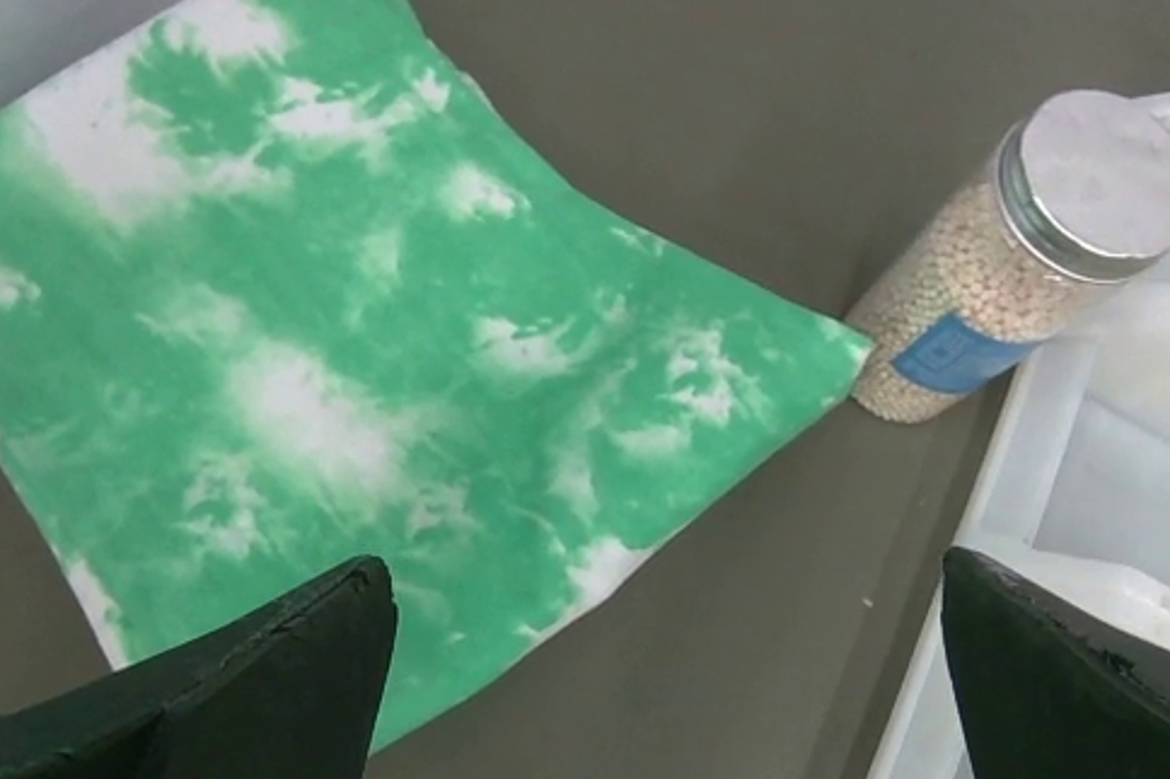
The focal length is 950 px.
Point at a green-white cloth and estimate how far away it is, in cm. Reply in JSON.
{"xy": [271, 313], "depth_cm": 33.3}
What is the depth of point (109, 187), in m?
0.331
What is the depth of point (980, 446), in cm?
40.6
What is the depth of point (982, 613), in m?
0.130
